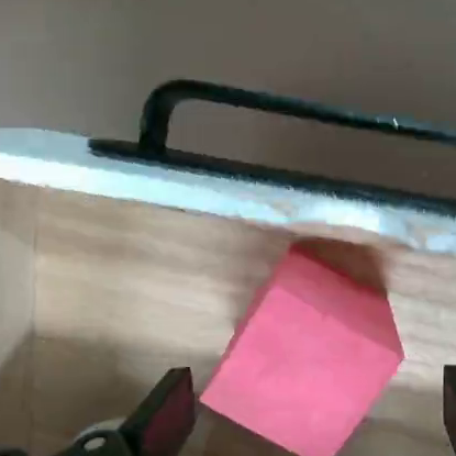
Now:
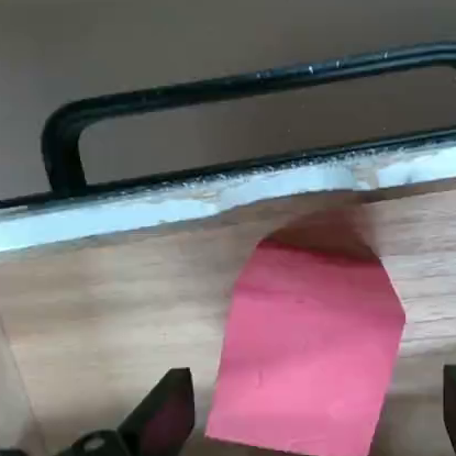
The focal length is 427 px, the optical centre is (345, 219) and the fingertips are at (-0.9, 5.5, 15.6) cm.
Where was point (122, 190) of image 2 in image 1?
[202, 171]
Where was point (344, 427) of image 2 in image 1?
[321, 432]
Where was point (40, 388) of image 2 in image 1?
[46, 305]
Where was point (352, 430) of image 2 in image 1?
[326, 436]
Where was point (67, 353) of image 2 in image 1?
[82, 281]
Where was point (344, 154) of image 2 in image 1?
[399, 205]
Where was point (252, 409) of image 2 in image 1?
[246, 390]
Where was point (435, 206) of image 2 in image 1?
[450, 264]
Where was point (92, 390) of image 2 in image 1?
[93, 321]
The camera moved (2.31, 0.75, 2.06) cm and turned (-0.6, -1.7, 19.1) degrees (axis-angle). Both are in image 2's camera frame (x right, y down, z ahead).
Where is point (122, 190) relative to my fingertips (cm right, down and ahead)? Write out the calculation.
Same point in image 1: (202, 171)
Lens distortion: small
Without the rotation = (202, 171) rotated by (0.6, 1.7, -19.1) degrees = (207, 214)
Parallax in x = 207 - 122 = 85 px
Pixels from centre = 207 - 345 = -138 px
Depth = (focal length · move right - pixels from centre · move ahead) / parallax = (427 · 2.31 - (-138) · 2.06) / 85 = (986.37 - (-284.28)) / 85 = 1270.65 / 85 = 14.9 cm
Right of the camera = (x - centre x) · depth / focal length = (122 - 345) · 14.9 / 427 = -7.8 cm
Down from the camera = (y - centre y) · depth / focal length = (190 - 219) · 14.9 / 427 = -1.0 cm
Offset = (right, down, depth) - fingertips = (-7.8, -1.0, 14.9) - (-0.9, 5.5, 15.6) = (-6.9, -6.5, -0.7) cm
If I closed now, would that point be between the fingertips? no
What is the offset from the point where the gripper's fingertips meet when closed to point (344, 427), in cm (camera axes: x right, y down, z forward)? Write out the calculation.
Same point in image 1: (321, 432)
Lens distortion: small
Without the rotation = (321, 432) rotated by (0.6, 1.7, -19.1) degrees = (404, 421)
Parallax in x = 404 - 344 = 60 px
Pixels from centre = 404 - 345 = 59 px
Depth = (focal length · move right - pixels from centre · move ahead) / parallax = (427 · 2.31 - 59 · 2.06) / 60 = (986.37 - 121.54) / 60 = 864.83 / 60 = 14.4 cm
Right of the camera = (x - centre x) · depth / focal length = (344 - 345) · 14.4 / 427 = 0.0 cm
Down from the camera = (y - centre y) · depth / focal length = (427 - 219) · 14.4 / 427 = 7.0 cm
Offset = (right, down, depth) - fingertips = (0.0, 7.0, 14.4) - (-0.9, 5.5, 15.6) = (0.9, 1.5, -1.2) cm
If I closed now, would that point be between the fingertips? maybe
